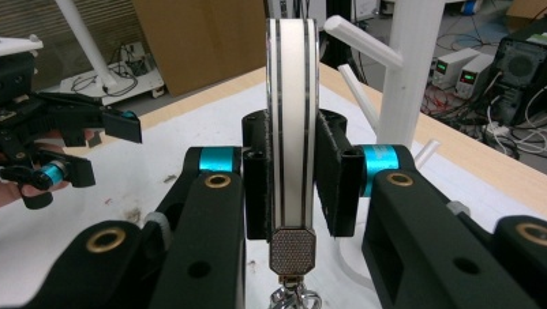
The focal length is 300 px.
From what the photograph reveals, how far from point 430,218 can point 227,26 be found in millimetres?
1917

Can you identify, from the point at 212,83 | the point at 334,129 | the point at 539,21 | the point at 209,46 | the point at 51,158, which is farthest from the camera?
the point at 212,83

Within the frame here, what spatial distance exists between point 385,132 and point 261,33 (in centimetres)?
187.5

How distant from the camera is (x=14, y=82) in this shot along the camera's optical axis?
9.42 inches

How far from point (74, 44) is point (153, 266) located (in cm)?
255.8

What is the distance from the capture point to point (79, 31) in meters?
1.71

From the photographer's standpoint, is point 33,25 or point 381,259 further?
point 33,25

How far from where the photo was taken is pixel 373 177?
0.08 meters

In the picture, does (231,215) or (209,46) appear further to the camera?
(209,46)

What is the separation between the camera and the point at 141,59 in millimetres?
2046

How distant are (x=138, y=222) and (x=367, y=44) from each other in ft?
0.99

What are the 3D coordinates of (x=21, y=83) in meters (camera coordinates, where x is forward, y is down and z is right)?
(0.245, -0.060, -0.213)

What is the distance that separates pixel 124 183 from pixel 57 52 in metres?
2.25

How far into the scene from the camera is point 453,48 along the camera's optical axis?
78.58 inches

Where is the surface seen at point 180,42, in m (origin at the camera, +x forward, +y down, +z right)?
(1.747, -0.667, -0.553)

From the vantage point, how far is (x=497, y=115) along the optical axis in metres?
1.35

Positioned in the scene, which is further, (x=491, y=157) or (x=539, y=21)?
(x=539, y=21)

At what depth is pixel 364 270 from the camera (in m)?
0.24

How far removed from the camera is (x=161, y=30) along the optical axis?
1.67 meters

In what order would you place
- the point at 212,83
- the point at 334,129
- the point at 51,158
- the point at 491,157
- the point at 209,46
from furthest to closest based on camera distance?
the point at 212,83 → the point at 209,46 → the point at 491,157 → the point at 51,158 → the point at 334,129

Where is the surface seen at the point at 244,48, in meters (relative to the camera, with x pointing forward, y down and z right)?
(1.901, -0.686, -0.185)

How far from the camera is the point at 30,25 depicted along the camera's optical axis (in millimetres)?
1894

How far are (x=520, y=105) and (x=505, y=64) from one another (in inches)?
7.28
